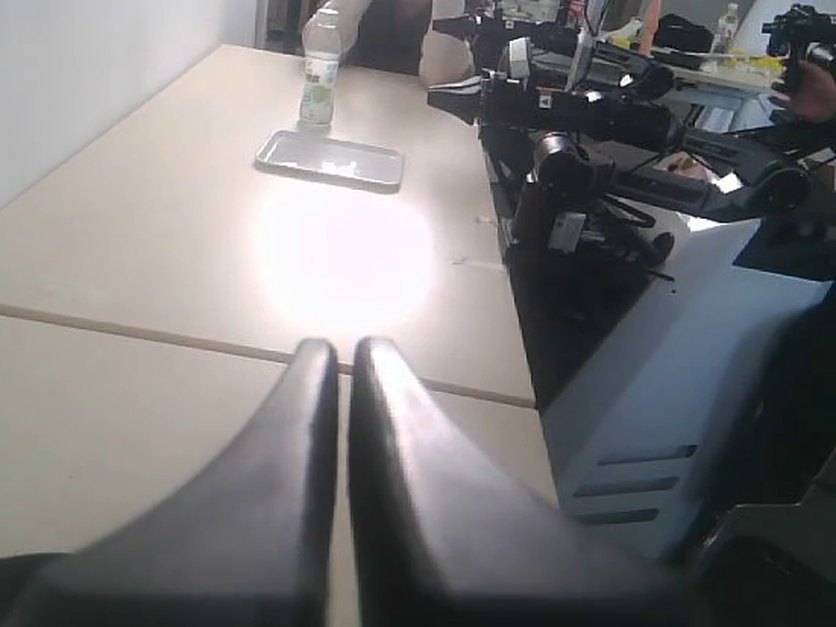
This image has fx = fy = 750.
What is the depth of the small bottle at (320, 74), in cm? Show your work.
Actual size ≈ 13.4 cm
Edges: (316, 125), (326, 9)
Apparent size = √((326 − 316)² + (125 − 9)²) = 116 px
Distance from the camera = focal length × actual size ÷ apparent size = 750 × 13.4 ÷ 116 = 86.6 cm
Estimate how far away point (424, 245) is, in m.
0.68
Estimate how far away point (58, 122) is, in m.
0.70
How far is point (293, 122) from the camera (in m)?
0.91
